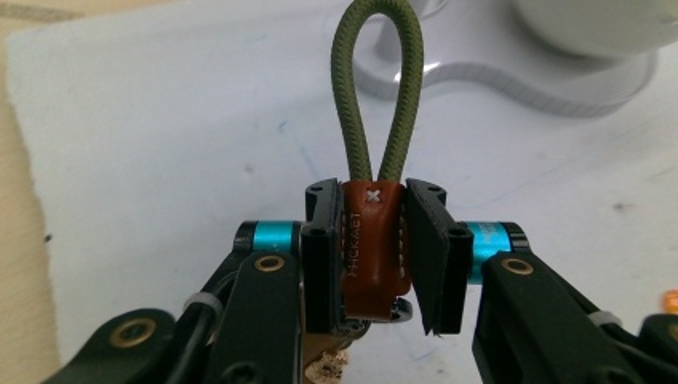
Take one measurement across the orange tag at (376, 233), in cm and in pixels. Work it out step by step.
True size ≈ 4.1 cm
Edge pixels: (376, 181), (376, 319)
Apparent size = 319 − 181 = 138 px
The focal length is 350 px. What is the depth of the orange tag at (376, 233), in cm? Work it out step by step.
Depth = focal length × true size ÷ apparent size = 350 × 4.1 ÷ 138 = 10.4 cm
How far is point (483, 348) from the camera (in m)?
0.073
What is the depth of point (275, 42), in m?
0.231
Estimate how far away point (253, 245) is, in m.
0.083
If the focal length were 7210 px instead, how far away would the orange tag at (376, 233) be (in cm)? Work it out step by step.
Depth = focal length × true size ÷ apparent size = 7210 × 4.1 ÷ 138 = 214.2 cm
